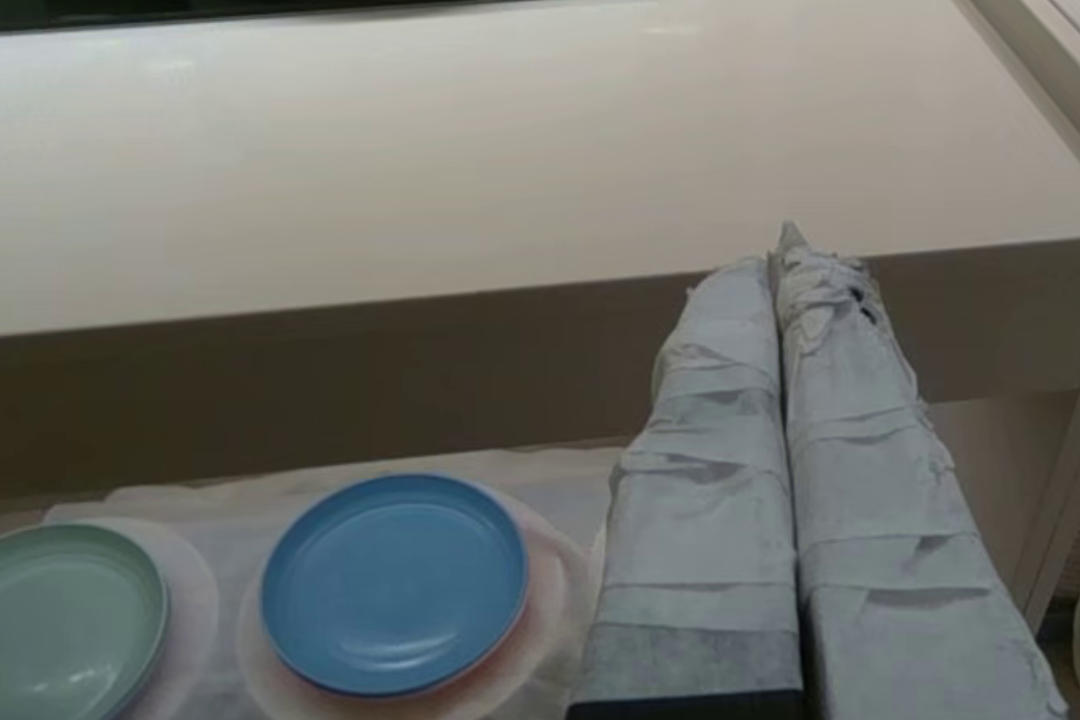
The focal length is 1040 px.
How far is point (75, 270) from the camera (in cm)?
41.0
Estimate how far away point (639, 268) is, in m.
0.41
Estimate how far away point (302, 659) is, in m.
0.72
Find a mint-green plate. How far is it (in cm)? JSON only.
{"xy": [17, 646], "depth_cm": 74.0}
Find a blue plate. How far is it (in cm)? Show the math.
Pixel: (393, 592)
Edge pixels: (263, 586), (526, 586)
Size in the image = 526 - 263 = 263 px
Real size ≈ 19.1 cm
Distance = focal length * real size / size in the image = 1040 * 19.1 / 263 = 75.5 cm
